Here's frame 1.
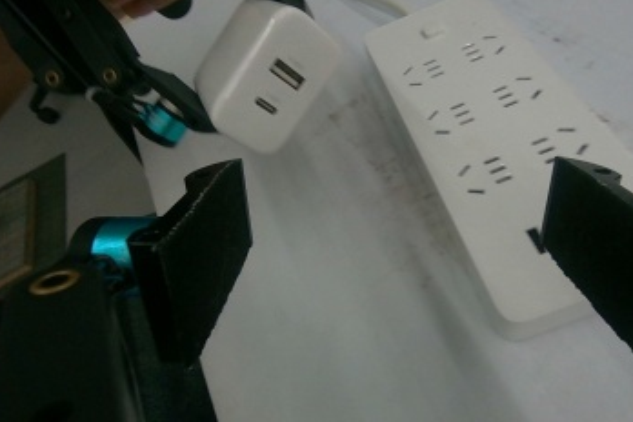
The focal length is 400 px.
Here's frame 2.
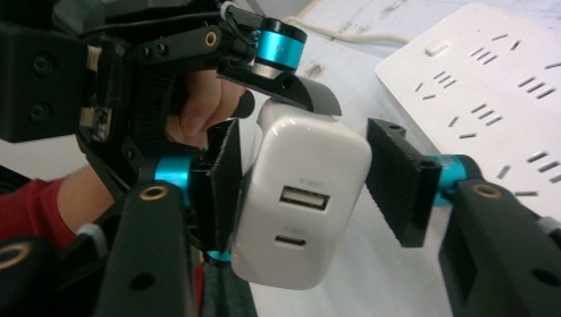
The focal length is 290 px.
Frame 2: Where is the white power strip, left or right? right
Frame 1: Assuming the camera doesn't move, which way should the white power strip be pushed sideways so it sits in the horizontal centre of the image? left
